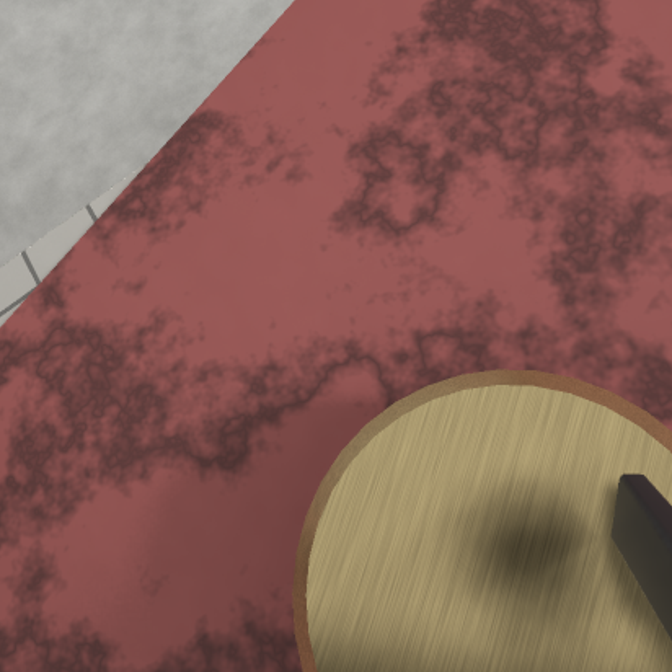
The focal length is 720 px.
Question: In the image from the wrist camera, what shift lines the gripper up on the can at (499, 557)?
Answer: right by 35 millimetres / down by 15 millimetres

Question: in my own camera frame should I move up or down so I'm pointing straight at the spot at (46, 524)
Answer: down

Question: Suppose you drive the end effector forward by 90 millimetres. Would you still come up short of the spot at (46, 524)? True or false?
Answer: false

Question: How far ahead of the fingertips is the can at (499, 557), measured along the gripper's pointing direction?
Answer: around 5 millimetres

